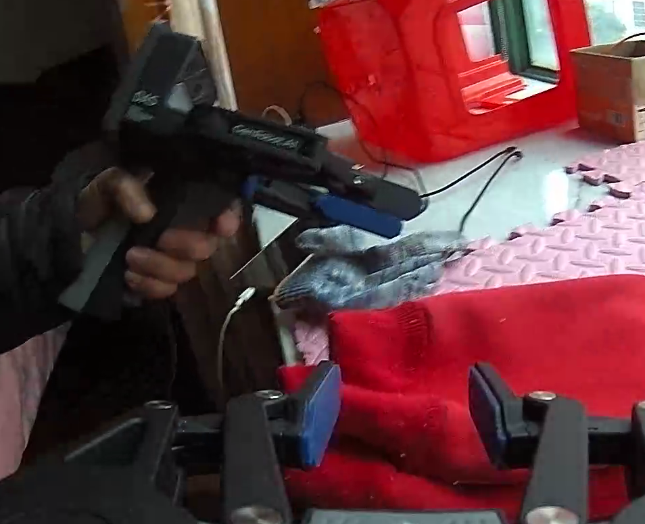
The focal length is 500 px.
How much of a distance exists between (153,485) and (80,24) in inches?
63.33

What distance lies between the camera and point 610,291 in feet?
0.888

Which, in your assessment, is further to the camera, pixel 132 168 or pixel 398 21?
pixel 398 21

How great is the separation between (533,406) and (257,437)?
54 millimetres

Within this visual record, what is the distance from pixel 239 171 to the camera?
28.1 cm

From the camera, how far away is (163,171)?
29.8cm

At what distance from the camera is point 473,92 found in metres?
1.014

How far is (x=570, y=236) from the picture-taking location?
18.44 inches

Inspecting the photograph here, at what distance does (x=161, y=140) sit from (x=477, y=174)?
0.514m

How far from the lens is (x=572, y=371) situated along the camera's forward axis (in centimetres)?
23.4

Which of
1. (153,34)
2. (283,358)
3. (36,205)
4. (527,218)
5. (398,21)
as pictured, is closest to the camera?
(153,34)

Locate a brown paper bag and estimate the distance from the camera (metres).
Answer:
(634, 88), 0.604 metres

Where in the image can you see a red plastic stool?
[458,47]

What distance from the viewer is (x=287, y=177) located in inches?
10.48

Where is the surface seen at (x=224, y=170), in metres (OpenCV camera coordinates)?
(-0.058, -0.052, 0.287)

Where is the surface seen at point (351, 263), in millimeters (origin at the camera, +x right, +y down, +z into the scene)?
(27, 1, 472)

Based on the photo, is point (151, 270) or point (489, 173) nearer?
point (151, 270)

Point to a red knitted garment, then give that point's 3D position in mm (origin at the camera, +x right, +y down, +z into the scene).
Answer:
(546,358), at (117, 52, 245)

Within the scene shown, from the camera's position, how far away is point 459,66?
40.98 inches

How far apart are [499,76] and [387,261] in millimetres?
833
